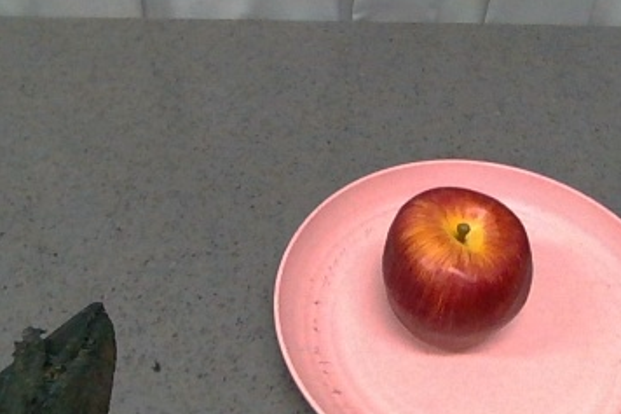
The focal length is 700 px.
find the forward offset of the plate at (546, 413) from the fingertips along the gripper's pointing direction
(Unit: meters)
0.176 meters.

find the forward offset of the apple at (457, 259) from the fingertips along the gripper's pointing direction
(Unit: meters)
0.202 meters.

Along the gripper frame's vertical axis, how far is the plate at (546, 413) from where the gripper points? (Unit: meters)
Down 0.207 meters.

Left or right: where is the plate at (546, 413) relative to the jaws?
Right.

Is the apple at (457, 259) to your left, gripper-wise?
No.

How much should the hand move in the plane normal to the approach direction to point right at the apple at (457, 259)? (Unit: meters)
Right 0.053 meters and down 0.129 meters.

